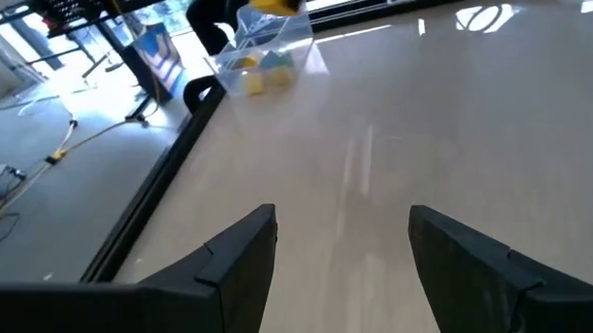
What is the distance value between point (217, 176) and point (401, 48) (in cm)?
32.4

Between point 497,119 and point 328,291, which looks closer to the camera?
point 328,291

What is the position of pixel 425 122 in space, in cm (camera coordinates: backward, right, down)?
(-37.1, 14.5, -5.0)

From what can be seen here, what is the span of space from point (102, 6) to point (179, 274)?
2458 mm

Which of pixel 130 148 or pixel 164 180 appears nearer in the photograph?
pixel 164 180

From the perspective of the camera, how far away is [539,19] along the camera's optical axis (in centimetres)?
42.8

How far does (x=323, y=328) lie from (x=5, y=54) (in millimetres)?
5213

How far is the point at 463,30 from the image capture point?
46.9 cm

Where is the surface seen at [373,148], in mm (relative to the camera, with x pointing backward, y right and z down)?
(-369, 86, -19)

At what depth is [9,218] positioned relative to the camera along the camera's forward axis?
2282 mm

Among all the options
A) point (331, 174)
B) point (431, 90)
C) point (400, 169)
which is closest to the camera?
point (400, 169)

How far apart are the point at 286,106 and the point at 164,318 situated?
1.503ft

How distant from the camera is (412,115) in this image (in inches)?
15.14

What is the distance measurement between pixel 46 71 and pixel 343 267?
4.995 m

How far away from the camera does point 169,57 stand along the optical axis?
2855 millimetres

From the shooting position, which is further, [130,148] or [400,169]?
[130,148]

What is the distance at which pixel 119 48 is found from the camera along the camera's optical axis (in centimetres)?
260.4

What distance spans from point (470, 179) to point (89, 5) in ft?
7.984

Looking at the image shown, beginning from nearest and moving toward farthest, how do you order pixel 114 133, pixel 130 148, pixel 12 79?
pixel 130 148
pixel 114 133
pixel 12 79

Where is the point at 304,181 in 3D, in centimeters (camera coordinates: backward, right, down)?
(-37.0, 0.9, 1.7)

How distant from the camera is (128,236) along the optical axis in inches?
15.46

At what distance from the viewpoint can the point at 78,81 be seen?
3.704 metres

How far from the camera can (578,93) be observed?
1.071ft
